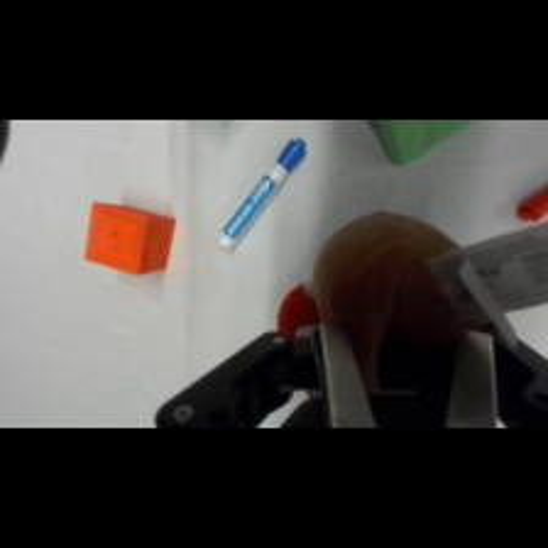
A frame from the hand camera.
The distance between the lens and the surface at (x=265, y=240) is 0.302 m.
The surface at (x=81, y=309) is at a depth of 0.344 m.
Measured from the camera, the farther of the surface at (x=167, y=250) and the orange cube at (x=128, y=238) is the surface at (x=167, y=250).
